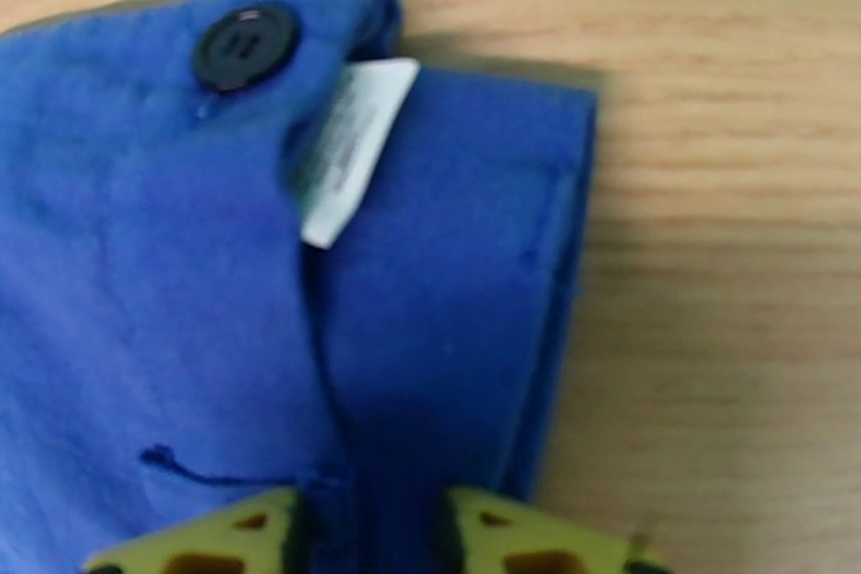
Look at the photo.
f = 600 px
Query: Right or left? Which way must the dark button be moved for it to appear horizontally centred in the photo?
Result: Right.
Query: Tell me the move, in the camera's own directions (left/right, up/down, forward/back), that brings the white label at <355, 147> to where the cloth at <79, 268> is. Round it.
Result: Left 6 cm, down 2 cm and forward 2 cm.
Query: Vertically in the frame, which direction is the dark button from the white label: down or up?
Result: Up.
